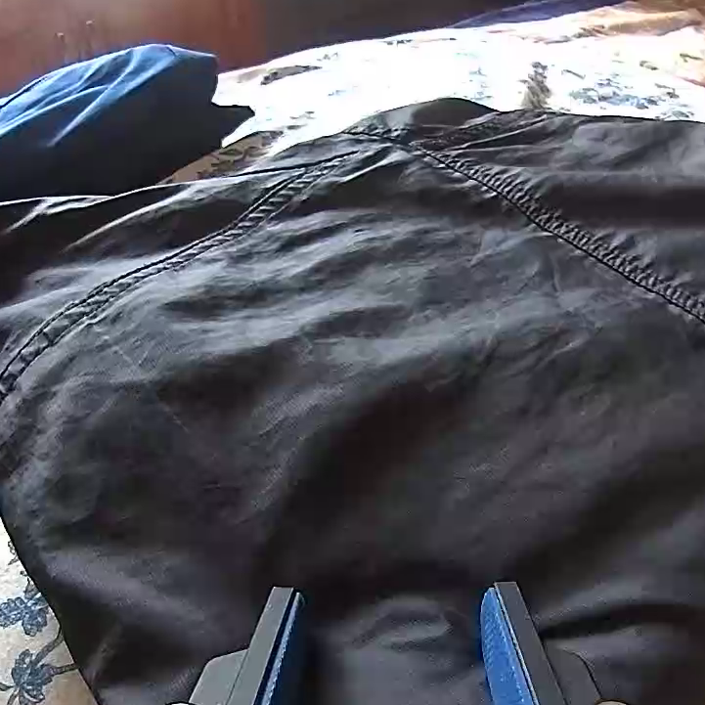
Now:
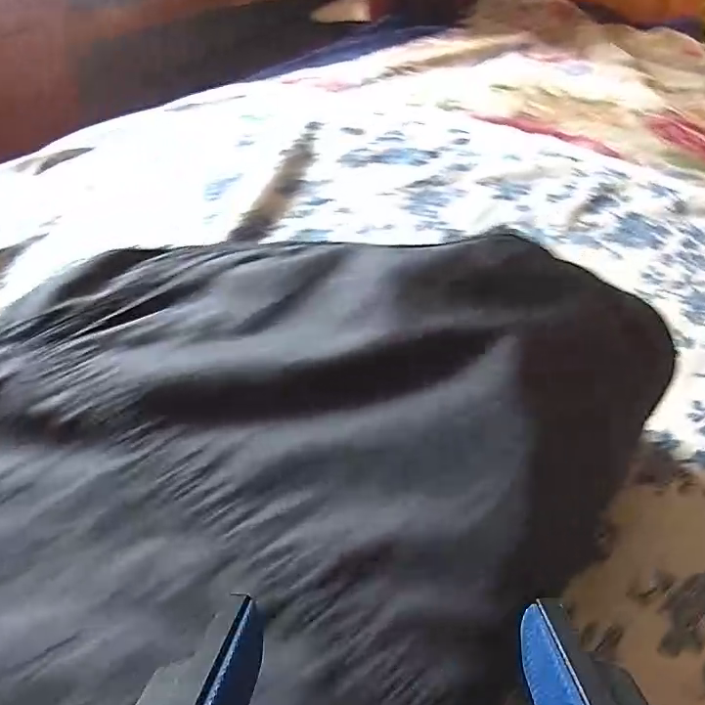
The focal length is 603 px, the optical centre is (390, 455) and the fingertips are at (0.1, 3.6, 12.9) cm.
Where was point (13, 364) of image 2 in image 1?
[403, 158]
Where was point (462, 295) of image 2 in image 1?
out of view
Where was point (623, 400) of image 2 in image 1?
out of view
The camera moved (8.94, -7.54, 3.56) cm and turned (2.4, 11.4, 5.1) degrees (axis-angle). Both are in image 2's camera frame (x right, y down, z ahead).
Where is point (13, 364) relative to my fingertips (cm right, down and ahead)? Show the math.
Match in image 1: (403, 158)
Lens distortion: too large to triangulate
Depth ≈ 19.0 cm
Right of the camera ≈ -14.0 cm
Down from the camera ≈ -3.4 cm
From the fingertips = (right, down, depth) - fingertips = (-14.0, -3.4, 19.0) - (0.1, 3.6, 12.9) = (-14.1, -7.0, 6.1) cm
Would the fingertips close on that exact spot? no
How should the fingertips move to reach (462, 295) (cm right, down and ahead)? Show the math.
Match in image 1: out of view, so can't triangulate
Depth ≈ 19.3 cm
Right of the camera ≈ 2.4 cm
Down from the camera ≈ -5.3 cm
From the fingertips = (right, down, depth) - fingertips = (2.4, -5.3, 19.3) - (0.1, 3.6, 12.9) = (2.3, -8.9, 6.4) cm
Would the fingertips close on that exact spot? no
